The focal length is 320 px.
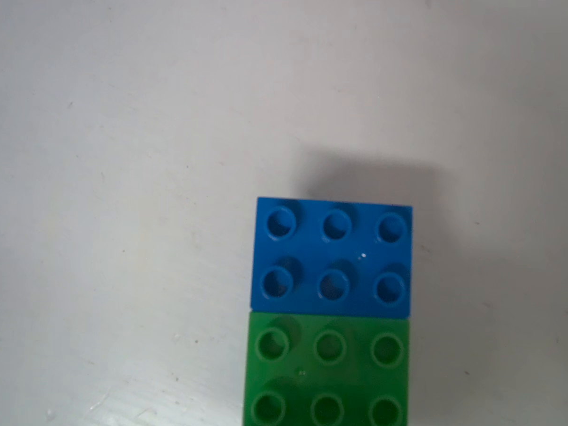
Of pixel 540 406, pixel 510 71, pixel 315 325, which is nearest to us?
pixel 315 325

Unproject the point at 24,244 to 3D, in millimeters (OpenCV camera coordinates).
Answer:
(-101, 12, 137)

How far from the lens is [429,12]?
0.141 m

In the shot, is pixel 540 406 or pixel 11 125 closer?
pixel 540 406

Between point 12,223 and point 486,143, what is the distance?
0.196 metres

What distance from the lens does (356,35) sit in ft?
0.462

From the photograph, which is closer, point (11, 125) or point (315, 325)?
point (315, 325)

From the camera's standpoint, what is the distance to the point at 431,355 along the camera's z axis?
4.66 inches

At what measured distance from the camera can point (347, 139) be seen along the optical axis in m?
0.134

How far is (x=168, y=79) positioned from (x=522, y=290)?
0.554ft

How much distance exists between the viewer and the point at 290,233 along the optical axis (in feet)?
0.296

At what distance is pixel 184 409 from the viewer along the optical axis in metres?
0.123

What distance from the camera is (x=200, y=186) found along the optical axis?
13.5cm

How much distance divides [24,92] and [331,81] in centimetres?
12.7

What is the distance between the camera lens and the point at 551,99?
0.130 meters

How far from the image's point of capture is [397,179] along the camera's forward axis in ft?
0.426

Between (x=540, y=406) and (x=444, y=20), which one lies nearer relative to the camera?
(x=540, y=406)

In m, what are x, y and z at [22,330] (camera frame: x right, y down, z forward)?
(-0.099, 0.043, 0.132)

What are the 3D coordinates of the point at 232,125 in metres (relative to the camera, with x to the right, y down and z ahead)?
(-0.020, -0.034, 0.138)

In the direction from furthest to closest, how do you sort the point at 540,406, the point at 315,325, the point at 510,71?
1. the point at 510,71
2. the point at 540,406
3. the point at 315,325

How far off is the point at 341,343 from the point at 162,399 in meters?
0.082

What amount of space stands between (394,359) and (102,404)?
11.3cm

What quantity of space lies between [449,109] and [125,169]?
0.452ft
